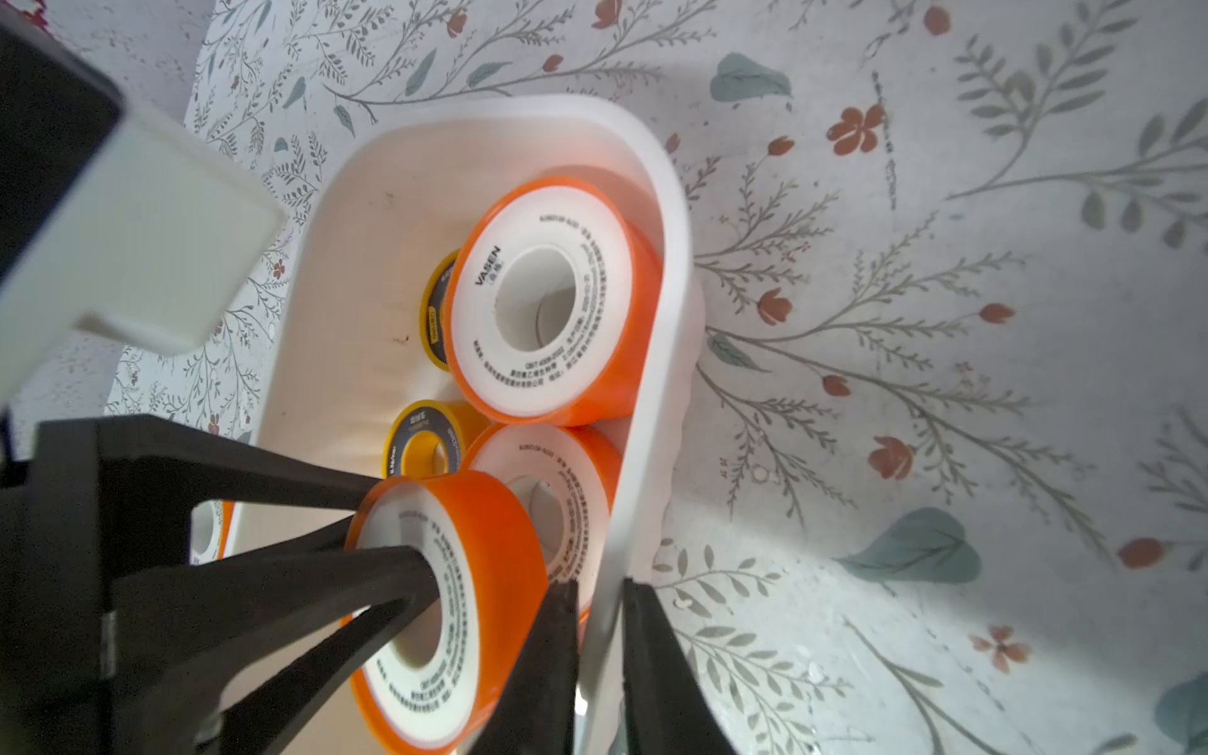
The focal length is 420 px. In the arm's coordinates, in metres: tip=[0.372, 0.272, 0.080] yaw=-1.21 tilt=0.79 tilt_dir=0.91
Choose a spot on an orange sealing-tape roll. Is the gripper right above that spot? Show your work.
Orange sealing-tape roll: at (538, 379)
Going straight down, the gripper lands at: (600, 610)
Error right in the image ≈ -0.026 m
Error up in the image ≈ 0.053 m
Image right, in the arm's axes = (cos(yaw), sin(yaw)) = (cos(-1.21), sin(-1.21)) = (0.353, -0.936)
Image up, in the arm's axes = (-sin(yaw), cos(yaw)) = (0.936, 0.353)
Move = error right · image right + error up · image up = -0.026 · (0.353, -0.936) + 0.053 · (0.936, 0.353) = (0.040, 0.043) m
Goal = tip + move = (0.372, 0.272) + (0.040, 0.043) = (0.412, 0.315) m
Length of the move = √(0.040² + 0.043²) = 0.059 m
Lined up (within 0.02 m)? 0.059 ≥ 0.02, so no
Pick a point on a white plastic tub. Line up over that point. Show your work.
White plastic tub: at (430, 168)
Going straight down, the gripper lands at: (600, 610)
Error right in the image ≈ -0.075 m
Error up in the image ≈ 0.129 m
Image right, in the arm's axes = (cos(yaw), sin(yaw)) = (cos(-1.21), sin(-1.21)) = (0.353, -0.936)
Image up, in the arm's axes = (-sin(yaw), cos(yaw)) = (0.936, 0.353)
Move = error right · image right + error up · image up = -0.075 · (0.353, -0.936) + 0.129 · (0.936, 0.353) = (0.094, 0.116) m
Goal = tip + move = (0.372, 0.272) + (0.094, 0.116) = (0.466, 0.388) m
Length of the move = √(0.094² + 0.116²) = 0.149 m
Lined up already (within 0.02 m)? 0.149 ≥ 0.02, so no
